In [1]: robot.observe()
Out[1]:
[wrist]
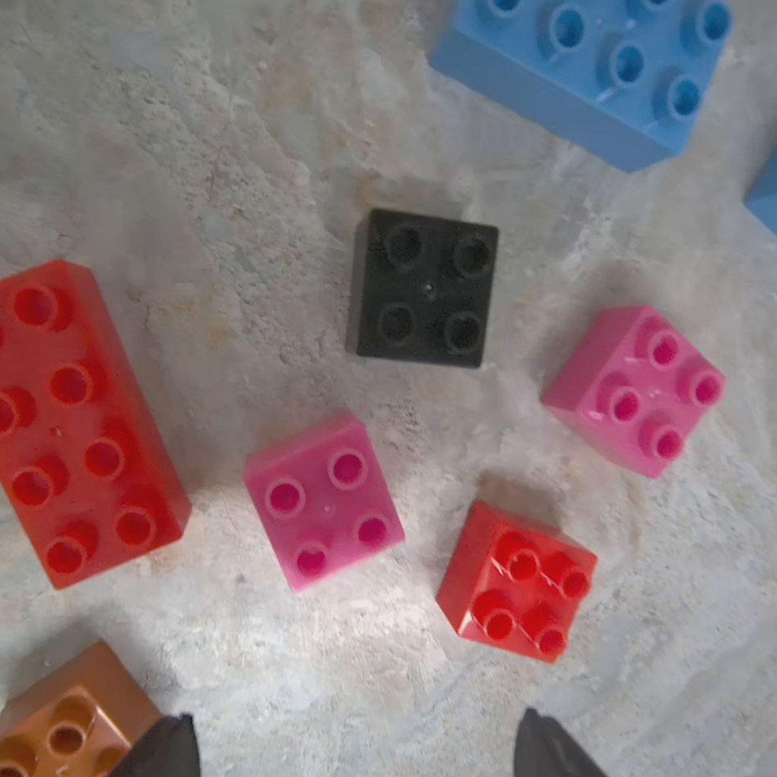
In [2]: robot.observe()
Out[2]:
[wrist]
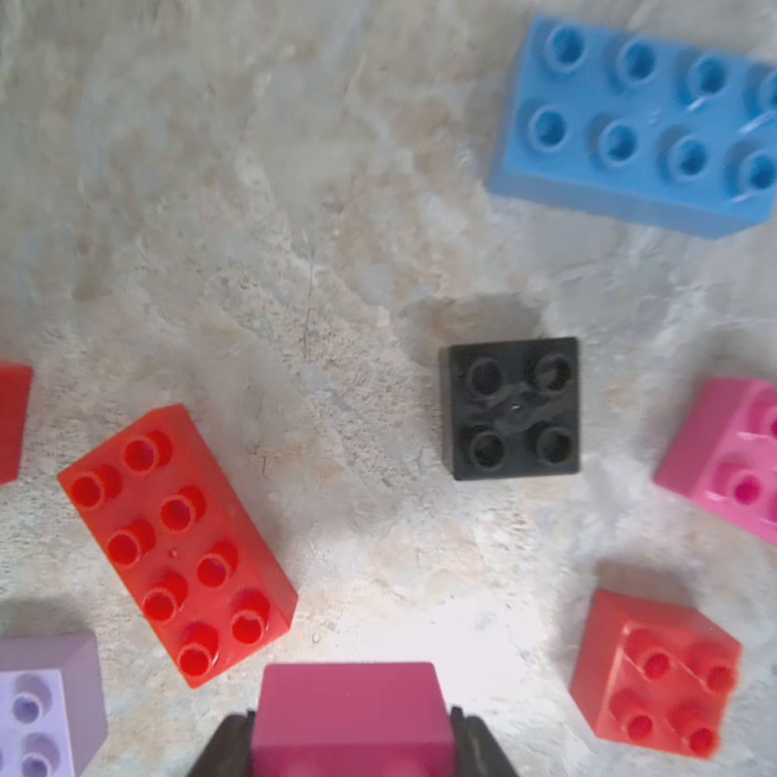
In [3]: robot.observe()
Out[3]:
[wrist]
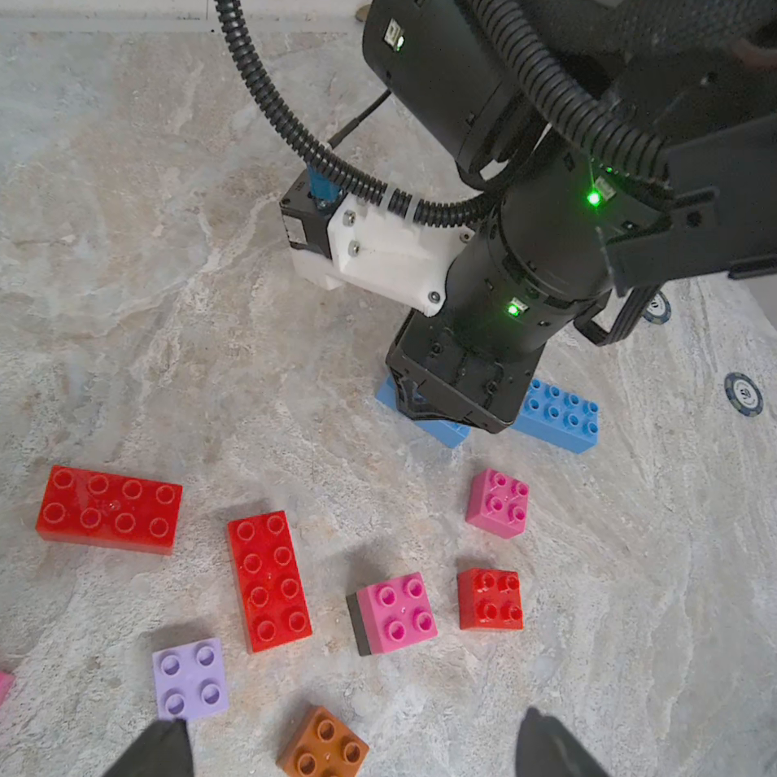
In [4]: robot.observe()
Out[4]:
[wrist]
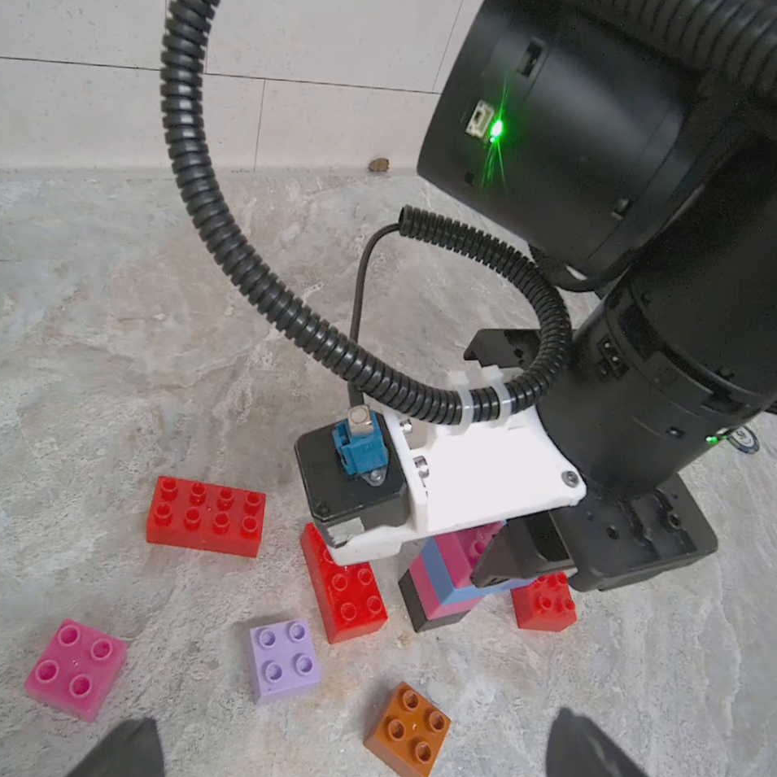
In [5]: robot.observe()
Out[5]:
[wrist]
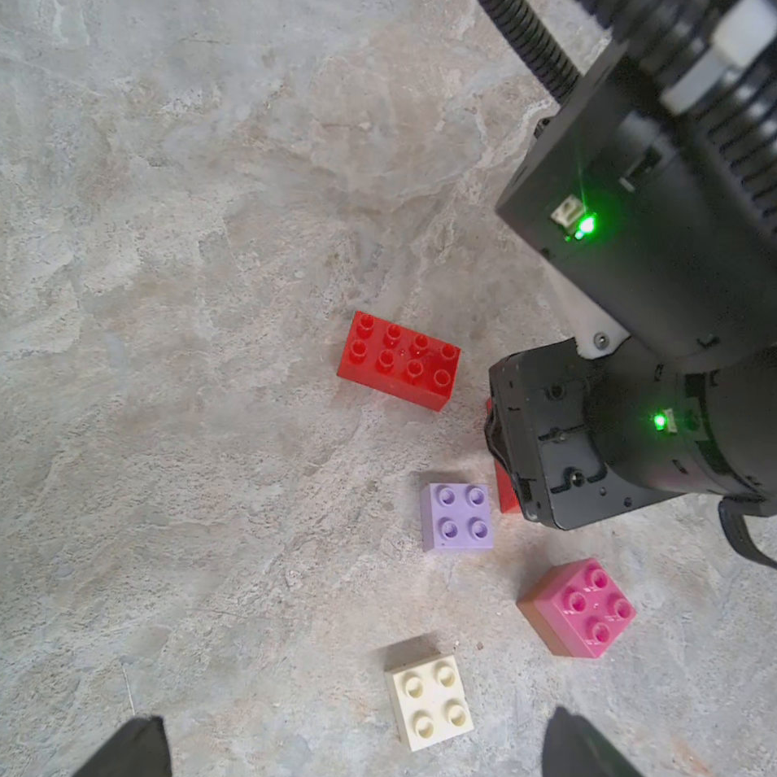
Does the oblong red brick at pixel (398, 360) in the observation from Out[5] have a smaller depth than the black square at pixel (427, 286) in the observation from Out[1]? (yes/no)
No.
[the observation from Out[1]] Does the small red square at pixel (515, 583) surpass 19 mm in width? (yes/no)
Yes.
